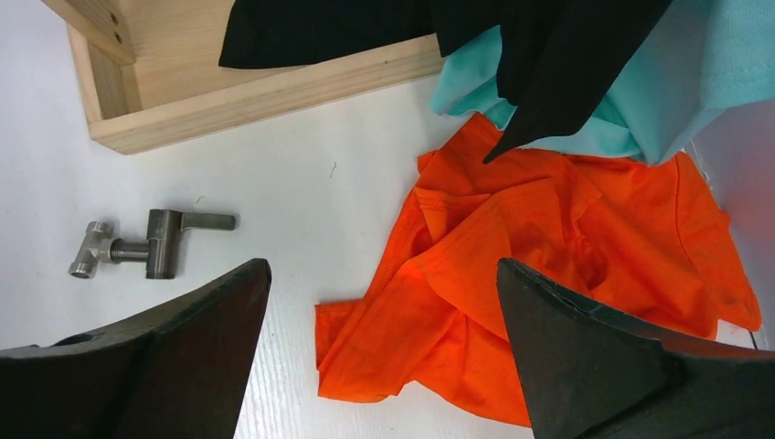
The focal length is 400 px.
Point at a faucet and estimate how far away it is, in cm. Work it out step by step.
Pixel: (106, 249)
Edges: (152, 209), (152, 278)
Span in pixels = 278 - 209 = 69 px
True span: about 6.3 cm
Depth = focal length * true span / span in pixels = 400 * 6.3 / 69 = 36.5 cm
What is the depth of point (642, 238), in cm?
37.0
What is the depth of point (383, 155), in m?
0.40
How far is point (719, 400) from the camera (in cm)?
5.2
